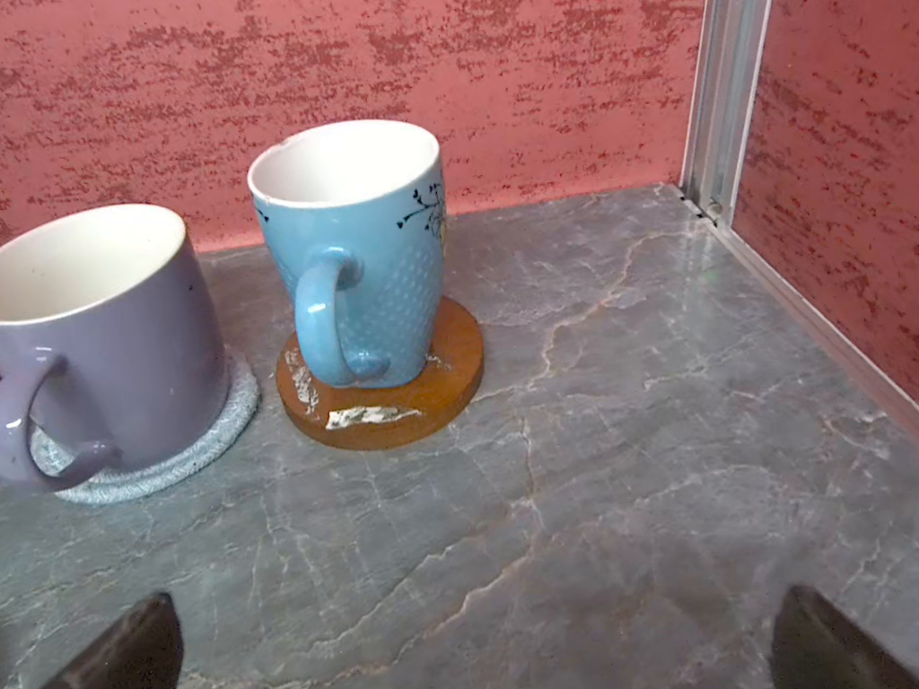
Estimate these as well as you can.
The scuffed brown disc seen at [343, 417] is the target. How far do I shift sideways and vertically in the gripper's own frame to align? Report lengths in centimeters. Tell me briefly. You'd move 5.5 cm to the left and 9.4 cm down.
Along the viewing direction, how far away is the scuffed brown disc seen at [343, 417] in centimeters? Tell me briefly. About 28.6 cm from the camera.
